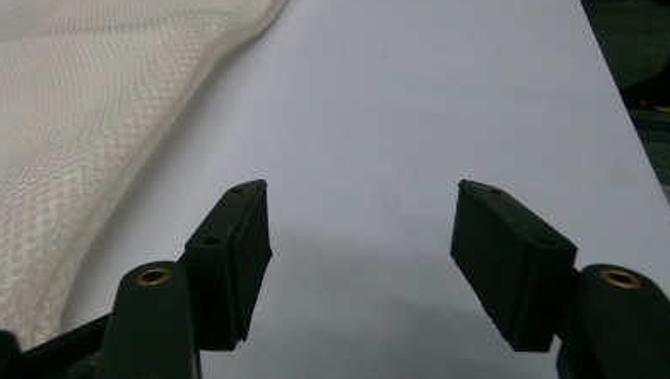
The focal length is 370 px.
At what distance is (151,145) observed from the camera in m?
0.157

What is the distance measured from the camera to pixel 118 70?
19.1 centimetres

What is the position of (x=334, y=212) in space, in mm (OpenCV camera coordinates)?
(0, 9, 148)

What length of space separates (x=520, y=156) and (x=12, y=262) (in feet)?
0.630

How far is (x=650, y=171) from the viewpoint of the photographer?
152mm

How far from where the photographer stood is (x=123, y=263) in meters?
0.138

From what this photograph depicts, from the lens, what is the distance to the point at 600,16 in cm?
162.9

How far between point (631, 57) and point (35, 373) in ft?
6.121

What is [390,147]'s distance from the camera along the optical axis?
170mm

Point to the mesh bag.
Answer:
(77, 118)

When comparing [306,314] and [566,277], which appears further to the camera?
[306,314]

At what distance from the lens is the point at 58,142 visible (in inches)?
6.32

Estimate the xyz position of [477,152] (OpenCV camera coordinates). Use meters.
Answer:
(0.063, -0.016, 0.165)

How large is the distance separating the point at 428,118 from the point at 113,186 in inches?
5.52

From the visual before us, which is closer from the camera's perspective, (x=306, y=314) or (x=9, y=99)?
(x=306, y=314)

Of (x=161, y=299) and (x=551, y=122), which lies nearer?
(x=161, y=299)

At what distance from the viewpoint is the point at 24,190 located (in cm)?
13.1

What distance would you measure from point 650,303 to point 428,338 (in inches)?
2.53
